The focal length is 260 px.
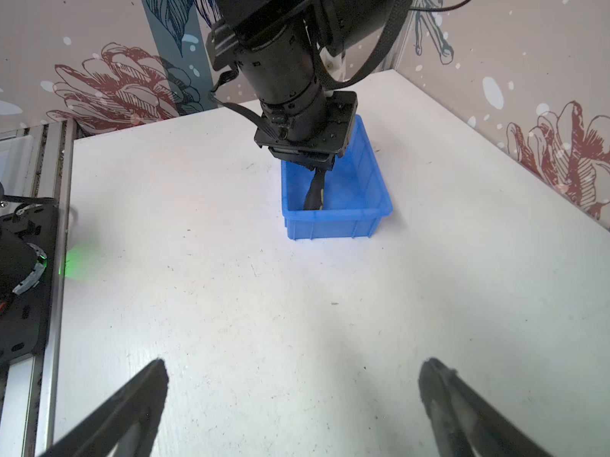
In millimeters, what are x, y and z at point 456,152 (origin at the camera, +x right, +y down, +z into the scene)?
(273, -129, 473)

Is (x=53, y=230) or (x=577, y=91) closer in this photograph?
(x=53, y=230)

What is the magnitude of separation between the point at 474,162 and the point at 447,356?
1.087 feet

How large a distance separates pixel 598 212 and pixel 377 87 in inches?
17.47

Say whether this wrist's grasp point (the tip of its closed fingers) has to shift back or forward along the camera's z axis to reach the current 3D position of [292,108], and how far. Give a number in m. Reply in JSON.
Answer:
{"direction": "forward", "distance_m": 0.120}

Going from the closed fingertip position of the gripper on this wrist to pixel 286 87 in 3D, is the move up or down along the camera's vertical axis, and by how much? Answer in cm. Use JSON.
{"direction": "up", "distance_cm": 15.1}

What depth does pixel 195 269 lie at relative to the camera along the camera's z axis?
31.6 cm

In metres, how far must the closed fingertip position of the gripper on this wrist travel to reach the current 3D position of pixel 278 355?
0.19

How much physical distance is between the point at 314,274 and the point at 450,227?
0.21 m

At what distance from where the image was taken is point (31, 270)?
0.28m

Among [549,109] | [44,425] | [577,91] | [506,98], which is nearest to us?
[44,425]

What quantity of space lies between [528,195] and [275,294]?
0.43 m

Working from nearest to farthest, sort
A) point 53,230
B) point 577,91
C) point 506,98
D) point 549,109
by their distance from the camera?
point 53,230 → point 577,91 → point 549,109 → point 506,98

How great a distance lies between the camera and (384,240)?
358 millimetres

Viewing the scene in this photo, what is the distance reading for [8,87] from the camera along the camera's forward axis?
40.3cm

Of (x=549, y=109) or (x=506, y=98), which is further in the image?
(x=506, y=98)

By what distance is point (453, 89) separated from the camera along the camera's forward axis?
22.54 inches

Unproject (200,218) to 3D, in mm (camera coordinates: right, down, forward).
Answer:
(-149, -13, 360)

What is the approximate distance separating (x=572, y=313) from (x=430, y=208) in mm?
193

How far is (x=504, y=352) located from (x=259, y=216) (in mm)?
325

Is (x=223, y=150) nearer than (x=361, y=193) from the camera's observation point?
No

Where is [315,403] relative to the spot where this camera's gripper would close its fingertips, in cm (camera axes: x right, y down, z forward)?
(1.4, 10.8, 15.3)

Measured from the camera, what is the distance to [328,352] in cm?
27.4

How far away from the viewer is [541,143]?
0.47 metres

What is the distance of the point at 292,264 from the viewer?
328 millimetres

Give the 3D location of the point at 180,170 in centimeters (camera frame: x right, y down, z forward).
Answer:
(-20.4, -8.9, 41.0)

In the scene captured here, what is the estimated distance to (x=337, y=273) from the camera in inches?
12.83
